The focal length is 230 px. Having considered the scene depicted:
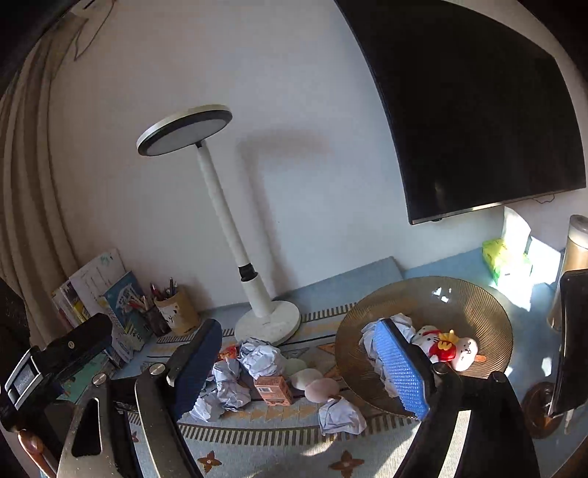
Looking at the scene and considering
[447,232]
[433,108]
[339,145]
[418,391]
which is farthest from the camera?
[447,232]

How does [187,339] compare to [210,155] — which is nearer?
[210,155]

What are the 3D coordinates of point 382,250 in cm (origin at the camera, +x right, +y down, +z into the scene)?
(20.6, -2.3, 51.7)

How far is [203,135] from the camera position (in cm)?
31.2

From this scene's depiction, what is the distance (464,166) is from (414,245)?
235mm

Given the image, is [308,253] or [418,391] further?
[308,253]

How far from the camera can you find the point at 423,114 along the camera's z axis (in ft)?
0.98

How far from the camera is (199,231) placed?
0.52 metres

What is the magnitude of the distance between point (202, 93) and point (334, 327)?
0.60m

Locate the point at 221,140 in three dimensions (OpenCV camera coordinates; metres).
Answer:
(-0.166, -0.267, 0.432)

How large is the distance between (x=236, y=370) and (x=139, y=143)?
0.40 meters

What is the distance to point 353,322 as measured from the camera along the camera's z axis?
34.8 cm

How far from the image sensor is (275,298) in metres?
0.58

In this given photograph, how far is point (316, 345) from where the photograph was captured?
0.40m

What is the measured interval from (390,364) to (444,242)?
53.4 centimetres

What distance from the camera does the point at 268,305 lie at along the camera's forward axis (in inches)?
20.01

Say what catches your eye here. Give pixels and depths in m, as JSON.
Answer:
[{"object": "plush toy", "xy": [431, 339], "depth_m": 0.253}, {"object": "amber bowl", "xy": [460, 294], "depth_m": 0.311}]

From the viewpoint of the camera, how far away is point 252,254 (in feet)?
1.77
